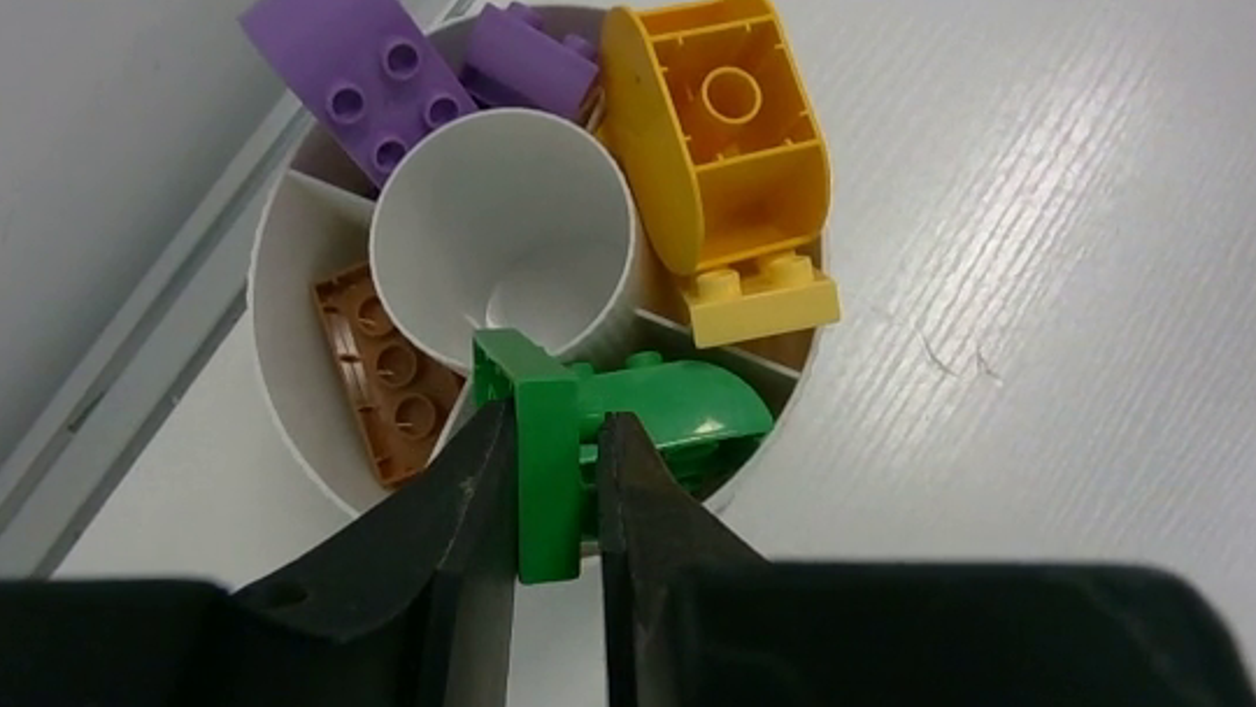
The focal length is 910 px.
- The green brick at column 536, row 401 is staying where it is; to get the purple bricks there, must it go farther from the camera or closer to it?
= closer
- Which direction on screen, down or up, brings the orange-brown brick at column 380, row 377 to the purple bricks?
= up
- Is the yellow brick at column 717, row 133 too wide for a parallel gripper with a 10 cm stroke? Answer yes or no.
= No
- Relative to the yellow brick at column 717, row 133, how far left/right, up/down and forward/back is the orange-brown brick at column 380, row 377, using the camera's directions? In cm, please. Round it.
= left by 8 / down by 5 / forward by 6
